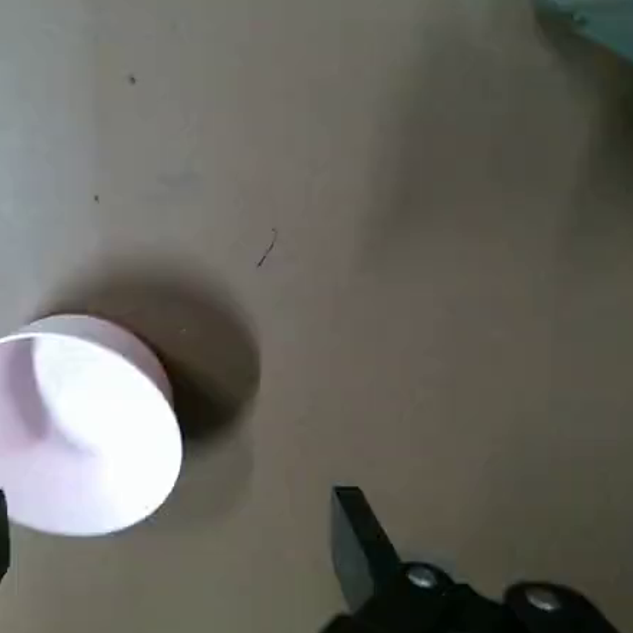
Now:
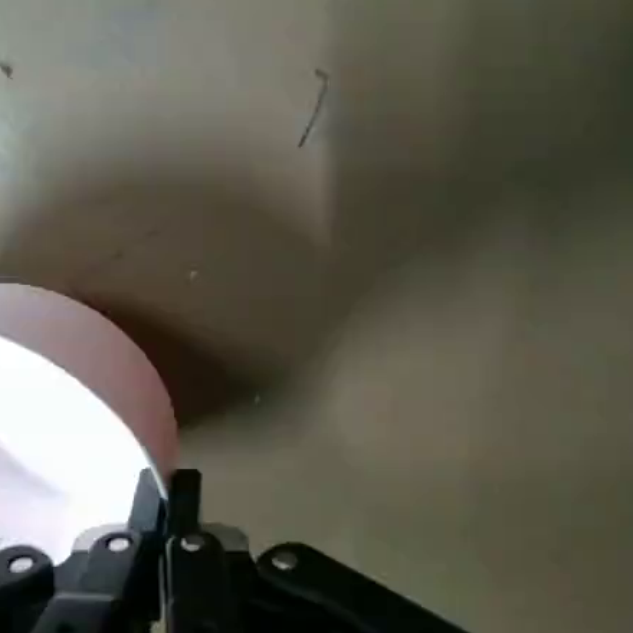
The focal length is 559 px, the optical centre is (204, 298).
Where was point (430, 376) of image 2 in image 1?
[320, 412]
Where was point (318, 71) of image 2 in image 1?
[273, 229]
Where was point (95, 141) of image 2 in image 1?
[139, 244]
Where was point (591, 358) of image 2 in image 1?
[414, 411]
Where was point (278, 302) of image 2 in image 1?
[233, 354]
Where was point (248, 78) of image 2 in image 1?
[234, 226]
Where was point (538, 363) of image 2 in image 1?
[384, 411]
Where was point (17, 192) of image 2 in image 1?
[84, 265]
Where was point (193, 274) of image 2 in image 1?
[183, 330]
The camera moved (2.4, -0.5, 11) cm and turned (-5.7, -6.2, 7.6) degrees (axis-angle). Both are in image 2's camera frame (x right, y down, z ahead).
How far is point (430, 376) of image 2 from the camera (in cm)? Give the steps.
In image 1: (320, 412)
Lens distortion: small
Without the rotation = (320, 412) rotated by (5.7, 6.2, -7.6) degrees = (393, 337)
Parallax in y = 337 - 376 = -39 px
Pixels from centre = 337 - 298 = 39 px
Depth = (focal length × move down - pixels from centre × move ahead) / parallax = (559 × (-0.5) - 39 × 11) / (-39) = (-279.5 - 429) / (-39) = -708.5 / (-39) = 18.2 cm
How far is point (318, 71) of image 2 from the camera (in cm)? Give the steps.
In image 1: (273, 229)
Lens distortion: small
Without the rotation = (273, 229) rotated by (5.7, 6.2, -7.6) degrees = (323, 157)
Parallax in y = 157 - 71 = 86 px
Pixels from centre = 157 - 298 = -141 px
Depth = (focal length × move down - pixels from centre × move ahead) / parallax = (559 × (-0.5) - (-141) × 11) / 86 = (-279.5 - (-1551)) / 86 = 1271.5 / 86 = 14.8 cm
